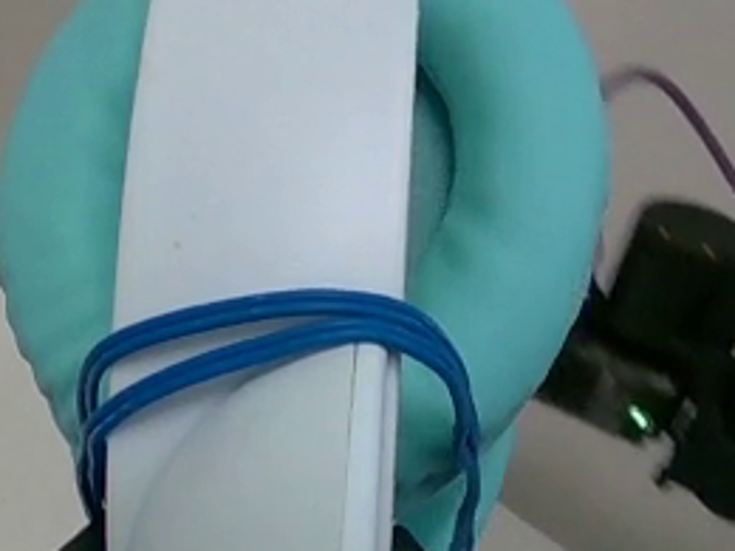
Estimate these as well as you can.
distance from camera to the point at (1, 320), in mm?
880 mm.
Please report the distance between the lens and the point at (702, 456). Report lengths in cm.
53.0 cm from the camera.
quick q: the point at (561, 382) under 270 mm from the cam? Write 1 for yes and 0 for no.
0
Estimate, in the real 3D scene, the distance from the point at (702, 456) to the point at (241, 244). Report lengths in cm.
My estimate is 46.6 cm.
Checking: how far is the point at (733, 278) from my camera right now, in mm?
I'd estimate 514 mm.
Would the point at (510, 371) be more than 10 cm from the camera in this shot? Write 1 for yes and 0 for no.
1
